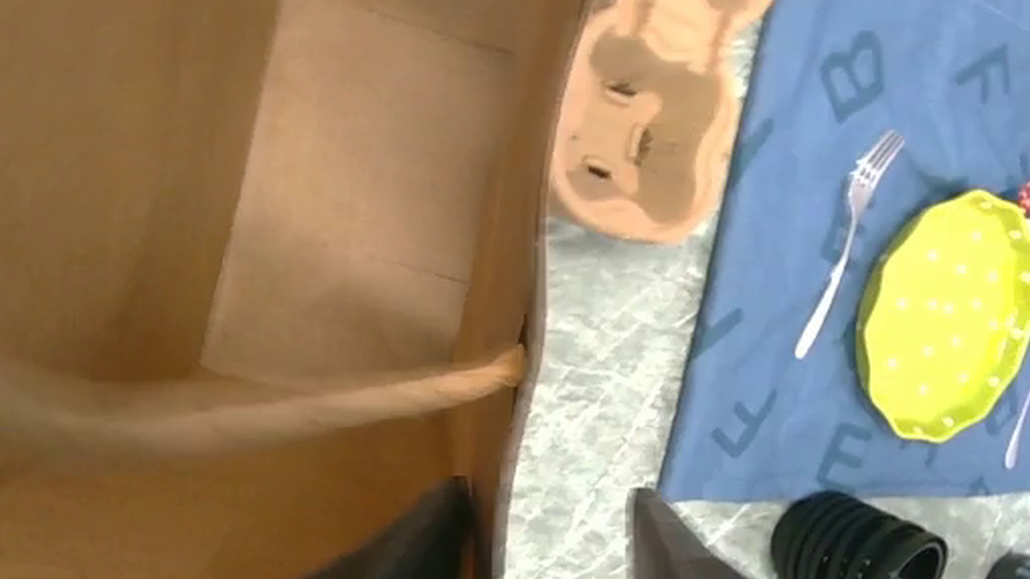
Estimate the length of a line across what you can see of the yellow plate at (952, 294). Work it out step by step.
Physical size ~ 19.4 cm
Opposite edges: (898, 434), (997, 196)
Size in the image = sqrt((997 - 898)**2 + (434 - 196)**2) = 258 px
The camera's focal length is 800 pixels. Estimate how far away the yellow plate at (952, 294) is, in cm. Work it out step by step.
Depth = focal length * physical size / size in the image = 800 * 19.4 / 258 = 60.2 cm
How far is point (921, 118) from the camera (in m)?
0.555
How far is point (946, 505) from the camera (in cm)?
70.8
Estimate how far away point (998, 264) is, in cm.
63.2
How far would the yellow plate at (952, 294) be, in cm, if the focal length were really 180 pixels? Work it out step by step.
Depth = focal length * physical size / size in the image = 180 * 19.4 / 258 = 13.5 cm
